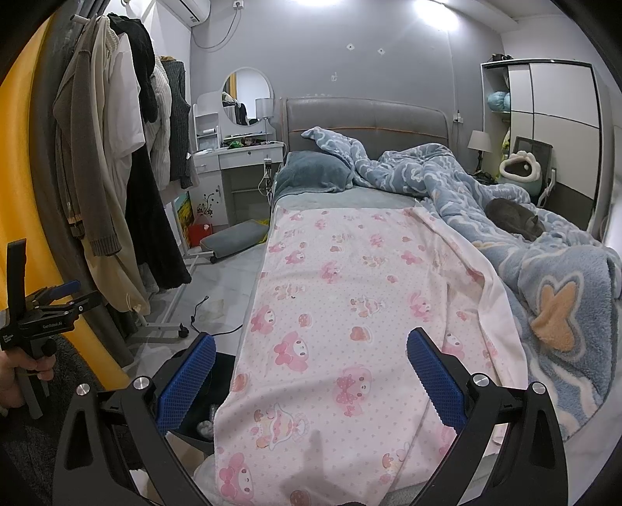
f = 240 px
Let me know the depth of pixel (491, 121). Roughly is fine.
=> about 6 feet
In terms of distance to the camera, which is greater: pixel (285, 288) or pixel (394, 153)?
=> pixel (394, 153)
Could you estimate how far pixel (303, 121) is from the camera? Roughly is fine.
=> about 5 feet
